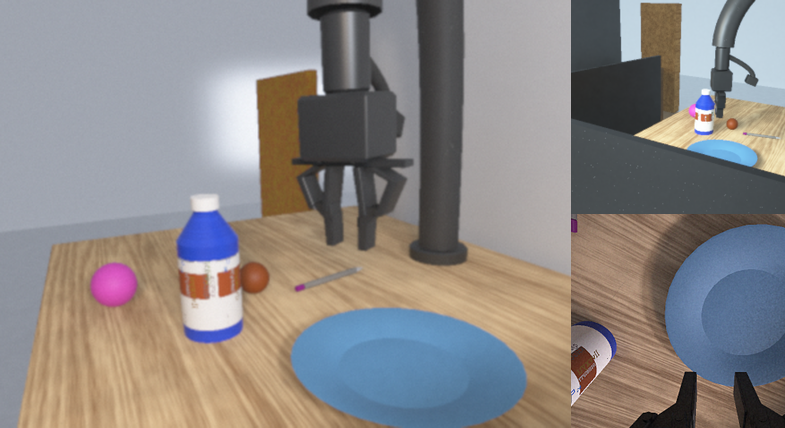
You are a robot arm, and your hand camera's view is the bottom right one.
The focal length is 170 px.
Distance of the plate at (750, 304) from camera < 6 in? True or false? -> false
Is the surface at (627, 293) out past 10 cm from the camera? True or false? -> true
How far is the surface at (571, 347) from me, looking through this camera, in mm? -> It's about 190 mm away.
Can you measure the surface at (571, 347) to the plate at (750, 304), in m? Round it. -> That's roughly 0.20 m.
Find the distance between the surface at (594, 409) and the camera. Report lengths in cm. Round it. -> About 30 cm from the camera.
